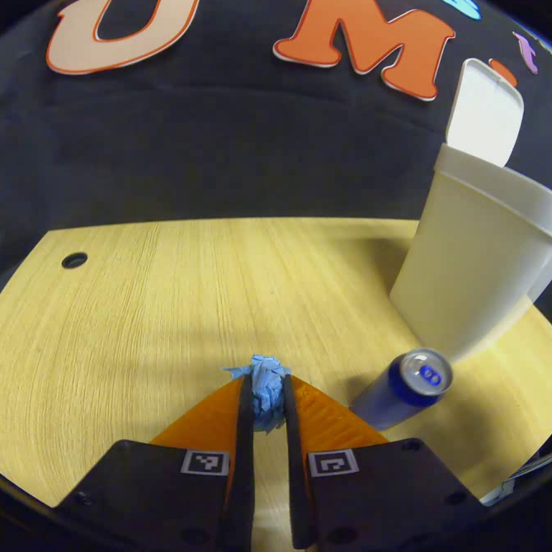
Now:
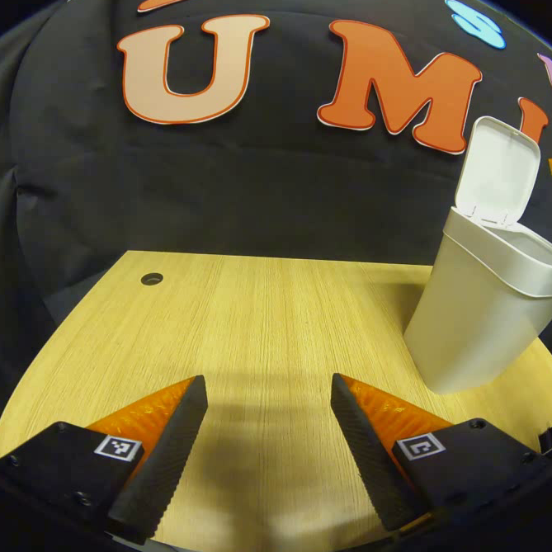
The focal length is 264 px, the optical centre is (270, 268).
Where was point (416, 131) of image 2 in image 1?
[385, 73]
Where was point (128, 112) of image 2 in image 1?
[47, 70]
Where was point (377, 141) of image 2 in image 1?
[342, 80]
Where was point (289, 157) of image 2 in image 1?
[235, 97]
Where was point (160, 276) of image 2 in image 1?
[84, 256]
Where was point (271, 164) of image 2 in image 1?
[213, 106]
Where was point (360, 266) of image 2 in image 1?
[320, 222]
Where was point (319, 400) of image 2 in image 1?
hidden
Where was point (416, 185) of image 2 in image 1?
[384, 130]
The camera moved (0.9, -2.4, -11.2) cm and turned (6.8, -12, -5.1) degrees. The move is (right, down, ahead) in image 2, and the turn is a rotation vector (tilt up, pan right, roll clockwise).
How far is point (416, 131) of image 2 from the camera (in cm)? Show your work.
Match in image 1: (385, 73)
Lens distortion: too large to triangulate
Depth by eye ≈ 43.7 cm
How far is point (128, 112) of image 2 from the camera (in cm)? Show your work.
Match in image 1: (47, 70)
Lens distortion: too large to triangulate
Depth by eye ≈ 42.4 cm
